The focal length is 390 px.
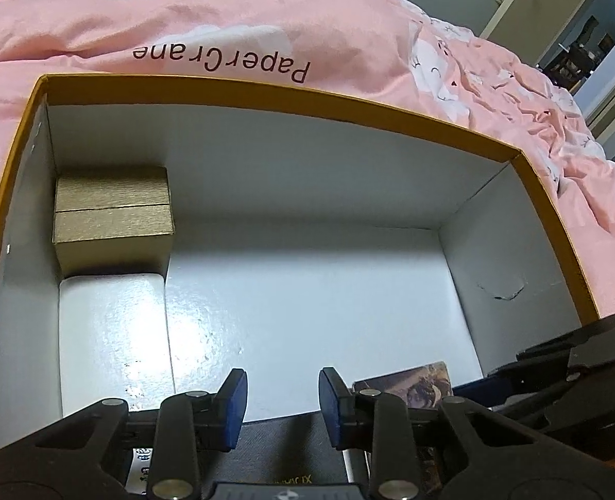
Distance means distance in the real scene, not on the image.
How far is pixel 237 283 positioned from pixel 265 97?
115mm

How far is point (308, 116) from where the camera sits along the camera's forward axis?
0.187m

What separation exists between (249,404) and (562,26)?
2.627 meters

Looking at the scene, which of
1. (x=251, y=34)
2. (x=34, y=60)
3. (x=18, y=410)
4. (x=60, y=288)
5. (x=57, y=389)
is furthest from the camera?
(x=251, y=34)

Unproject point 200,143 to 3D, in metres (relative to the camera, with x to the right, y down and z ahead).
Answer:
(-0.053, -0.055, 0.184)

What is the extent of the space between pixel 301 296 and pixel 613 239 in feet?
1.056

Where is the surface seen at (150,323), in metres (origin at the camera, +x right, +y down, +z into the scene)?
(-0.076, 0.035, 0.172)

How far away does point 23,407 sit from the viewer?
0.303ft

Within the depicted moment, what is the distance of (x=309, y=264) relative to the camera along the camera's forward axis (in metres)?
0.262

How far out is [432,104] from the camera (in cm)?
44.1

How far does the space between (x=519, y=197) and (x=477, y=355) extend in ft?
0.419

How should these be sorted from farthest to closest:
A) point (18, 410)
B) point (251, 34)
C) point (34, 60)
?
point (251, 34) → point (34, 60) → point (18, 410)

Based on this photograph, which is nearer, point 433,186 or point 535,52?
point 433,186

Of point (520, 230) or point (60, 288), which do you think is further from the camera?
point (520, 230)

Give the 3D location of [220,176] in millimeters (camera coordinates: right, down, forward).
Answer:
(-48, -42, 209)

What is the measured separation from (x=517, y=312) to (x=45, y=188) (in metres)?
0.299

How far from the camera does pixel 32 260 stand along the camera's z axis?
0.124m

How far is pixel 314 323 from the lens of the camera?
240mm

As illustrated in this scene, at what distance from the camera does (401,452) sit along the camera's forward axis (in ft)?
0.230

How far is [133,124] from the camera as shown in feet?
0.522

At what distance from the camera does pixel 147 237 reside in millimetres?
168

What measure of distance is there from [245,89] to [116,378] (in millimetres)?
145

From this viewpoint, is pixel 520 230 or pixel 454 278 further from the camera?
pixel 454 278
